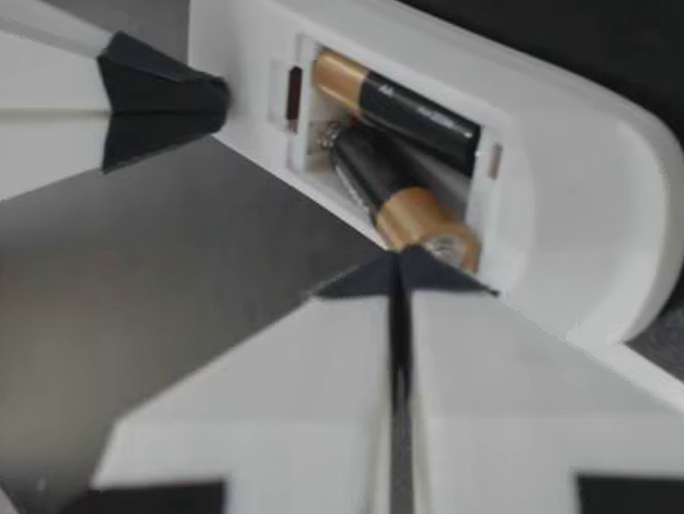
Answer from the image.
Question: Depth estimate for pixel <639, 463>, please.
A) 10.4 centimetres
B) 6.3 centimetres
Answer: B)

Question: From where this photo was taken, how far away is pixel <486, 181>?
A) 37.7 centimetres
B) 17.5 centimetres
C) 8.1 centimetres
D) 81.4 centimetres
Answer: B)

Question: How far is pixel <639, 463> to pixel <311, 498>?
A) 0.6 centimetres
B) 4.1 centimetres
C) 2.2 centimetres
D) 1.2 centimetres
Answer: C)

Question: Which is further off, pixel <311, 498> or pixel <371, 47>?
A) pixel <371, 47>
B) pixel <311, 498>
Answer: A)

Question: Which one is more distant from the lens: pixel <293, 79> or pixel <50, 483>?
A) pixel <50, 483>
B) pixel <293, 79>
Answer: A)

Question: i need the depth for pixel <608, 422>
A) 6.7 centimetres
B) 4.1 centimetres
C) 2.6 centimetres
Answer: A)

